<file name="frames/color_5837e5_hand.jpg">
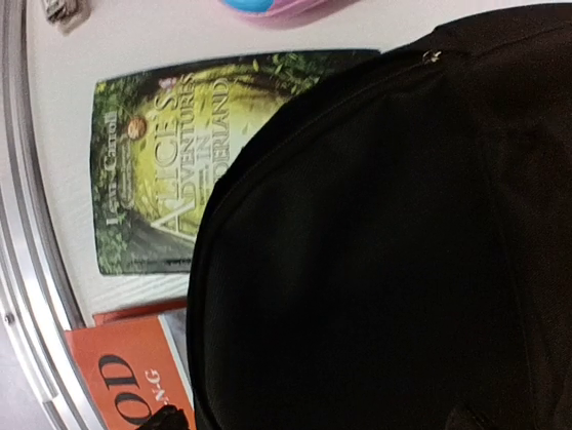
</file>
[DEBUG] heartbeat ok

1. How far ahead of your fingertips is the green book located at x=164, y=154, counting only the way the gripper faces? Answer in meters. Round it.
0.17
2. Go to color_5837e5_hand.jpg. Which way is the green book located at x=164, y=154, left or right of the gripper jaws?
left
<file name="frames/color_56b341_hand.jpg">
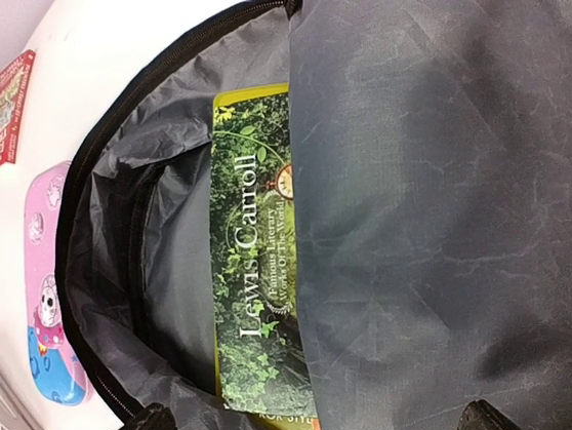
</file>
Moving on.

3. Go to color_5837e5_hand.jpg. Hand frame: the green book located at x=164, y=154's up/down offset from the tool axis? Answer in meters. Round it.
0.04 up
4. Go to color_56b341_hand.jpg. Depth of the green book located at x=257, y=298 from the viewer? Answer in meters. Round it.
0.15
